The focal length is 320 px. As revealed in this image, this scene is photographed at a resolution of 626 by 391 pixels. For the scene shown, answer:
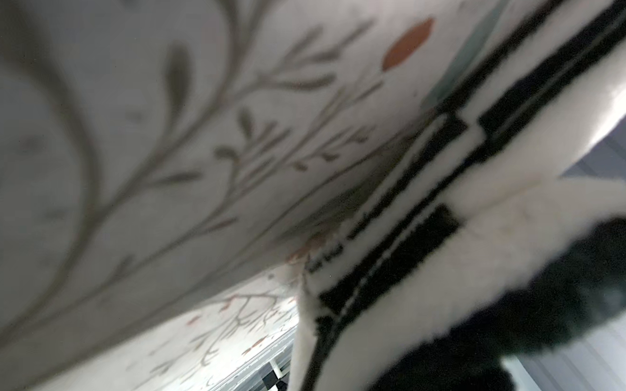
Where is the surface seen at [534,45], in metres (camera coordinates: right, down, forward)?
(0.043, -0.027, 0.055)

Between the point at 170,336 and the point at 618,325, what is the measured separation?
800mm

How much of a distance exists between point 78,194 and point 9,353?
1.10 inches

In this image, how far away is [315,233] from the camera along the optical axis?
0.297 ft

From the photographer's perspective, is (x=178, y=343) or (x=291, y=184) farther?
(x=178, y=343)

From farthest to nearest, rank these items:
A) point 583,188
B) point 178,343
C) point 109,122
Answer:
point 178,343 > point 583,188 > point 109,122

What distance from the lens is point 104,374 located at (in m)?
0.074

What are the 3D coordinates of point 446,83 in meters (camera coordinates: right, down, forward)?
(0.028, -0.022, 0.062)

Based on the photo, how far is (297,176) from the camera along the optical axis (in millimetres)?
55

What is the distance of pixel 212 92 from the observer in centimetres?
2.9

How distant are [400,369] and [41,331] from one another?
50 millimetres

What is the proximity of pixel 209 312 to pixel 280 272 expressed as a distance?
2.3 centimetres

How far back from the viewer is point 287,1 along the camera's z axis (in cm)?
2.6

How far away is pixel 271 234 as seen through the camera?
0.070 meters

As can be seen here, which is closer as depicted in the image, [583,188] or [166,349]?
[583,188]

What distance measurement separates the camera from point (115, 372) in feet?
0.252

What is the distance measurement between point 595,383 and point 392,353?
84.9 centimetres

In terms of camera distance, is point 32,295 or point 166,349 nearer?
point 32,295

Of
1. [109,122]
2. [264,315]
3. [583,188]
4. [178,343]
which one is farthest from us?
[264,315]

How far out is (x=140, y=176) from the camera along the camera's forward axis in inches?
1.30

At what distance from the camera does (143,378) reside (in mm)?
97

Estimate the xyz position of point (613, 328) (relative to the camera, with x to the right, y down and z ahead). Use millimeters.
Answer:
(572, 238, 566)

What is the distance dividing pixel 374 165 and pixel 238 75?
51 mm
